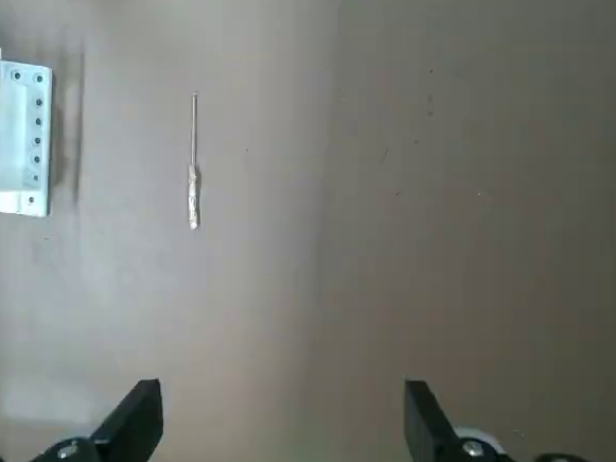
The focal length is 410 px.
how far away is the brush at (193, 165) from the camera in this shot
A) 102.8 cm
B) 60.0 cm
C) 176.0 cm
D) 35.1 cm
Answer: B) 60.0 cm
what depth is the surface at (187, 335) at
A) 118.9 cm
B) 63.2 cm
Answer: B) 63.2 cm
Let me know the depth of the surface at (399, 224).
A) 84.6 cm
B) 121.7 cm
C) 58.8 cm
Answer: C) 58.8 cm
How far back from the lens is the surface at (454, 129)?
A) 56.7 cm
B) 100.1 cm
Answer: A) 56.7 cm
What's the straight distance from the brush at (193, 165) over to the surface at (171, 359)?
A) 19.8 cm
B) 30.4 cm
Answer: B) 30.4 cm
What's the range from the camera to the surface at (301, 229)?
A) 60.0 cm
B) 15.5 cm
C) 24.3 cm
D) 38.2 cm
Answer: A) 60.0 cm
